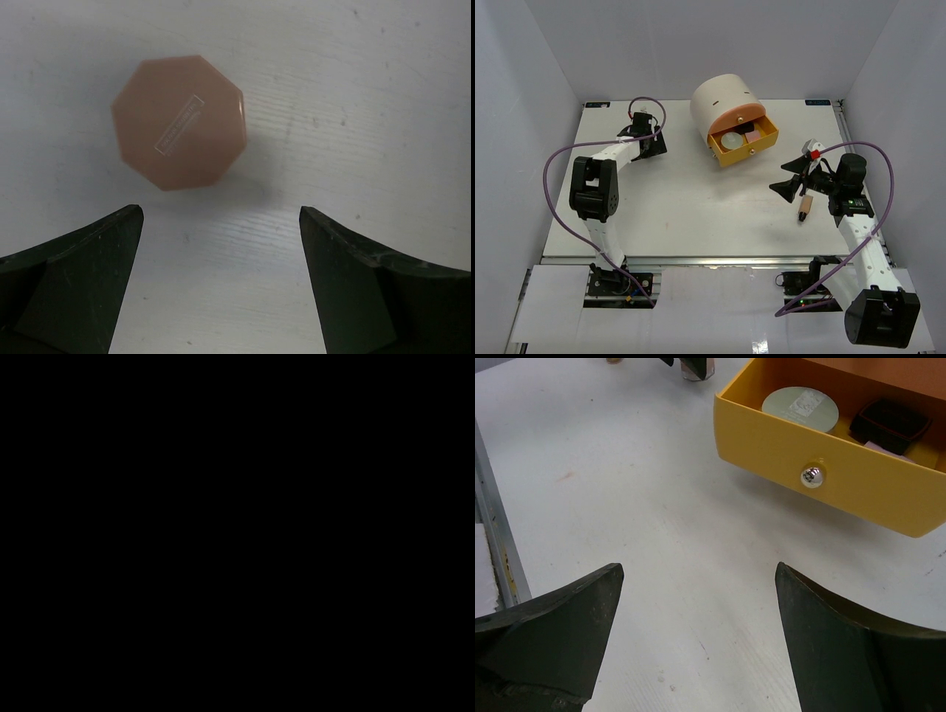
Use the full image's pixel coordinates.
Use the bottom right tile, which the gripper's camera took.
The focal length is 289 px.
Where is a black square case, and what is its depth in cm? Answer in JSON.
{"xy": [891, 423], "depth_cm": 29.8}
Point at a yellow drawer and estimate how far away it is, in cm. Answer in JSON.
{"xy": [829, 484], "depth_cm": 26.5}
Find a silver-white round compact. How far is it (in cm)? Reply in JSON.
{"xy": [800, 406], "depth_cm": 28.8}
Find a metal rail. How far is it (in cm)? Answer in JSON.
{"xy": [493, 535], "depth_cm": 42.2}
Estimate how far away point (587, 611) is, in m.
0.109
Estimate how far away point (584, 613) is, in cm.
10.7
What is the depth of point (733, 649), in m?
0.321
